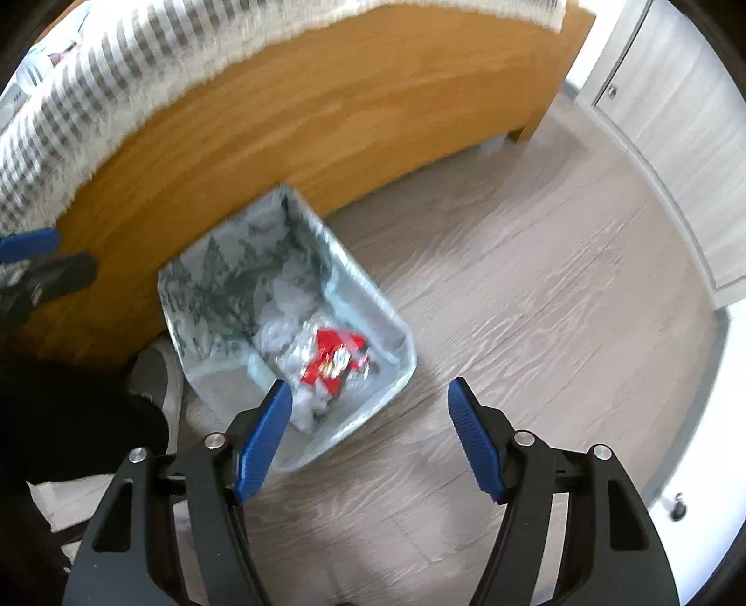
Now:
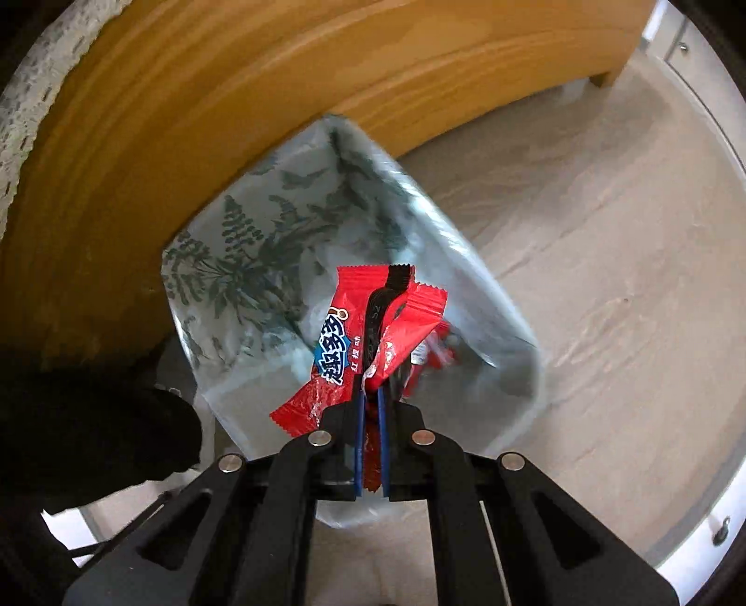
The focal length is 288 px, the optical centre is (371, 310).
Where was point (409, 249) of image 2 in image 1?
[332, 282]
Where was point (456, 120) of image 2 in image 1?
[379, 182]
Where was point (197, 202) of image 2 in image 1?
[188, 239]
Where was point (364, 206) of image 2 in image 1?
[303, 250]
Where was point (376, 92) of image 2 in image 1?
[316, 167]
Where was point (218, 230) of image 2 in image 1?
[200, 261]
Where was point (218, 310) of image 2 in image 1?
[196, 320]
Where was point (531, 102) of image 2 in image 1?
[450, 159]
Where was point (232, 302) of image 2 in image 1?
[204, 317]
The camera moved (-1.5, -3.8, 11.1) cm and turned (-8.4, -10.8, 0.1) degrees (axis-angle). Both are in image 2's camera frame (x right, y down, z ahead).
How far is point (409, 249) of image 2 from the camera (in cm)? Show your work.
Same point in image 1: (332, 282)
Lens distortion: small
Without the rotation = (332, 282) rotated by (8.4, 10.8, -0.1) degrees = (386, 239)
Disparity in x = 386 - 409 = -23 px
Pixels from centre = 386 - 371 = 15 px
Depth = (focal length · move right - pixels from centre · move ahead) / disparity = (288 · (-1.5) - 15 · 11.1) / (-23) = (-432 - 166.5) / (-23) = -598.5 / (-23) = 26.0 cm
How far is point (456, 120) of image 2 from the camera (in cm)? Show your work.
Same point in image 1: (379, 182)
Lens distortion: too large to triangulate
Estimated depth ≈ 31.2 cm
